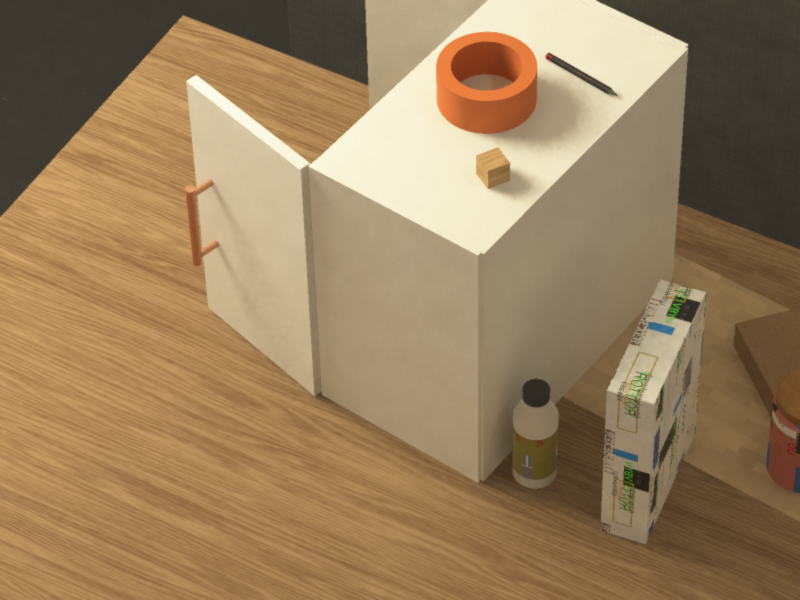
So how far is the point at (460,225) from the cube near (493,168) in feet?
0.2
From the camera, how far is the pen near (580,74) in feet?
10.8
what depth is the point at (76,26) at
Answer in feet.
16.3
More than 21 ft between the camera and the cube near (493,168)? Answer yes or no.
No
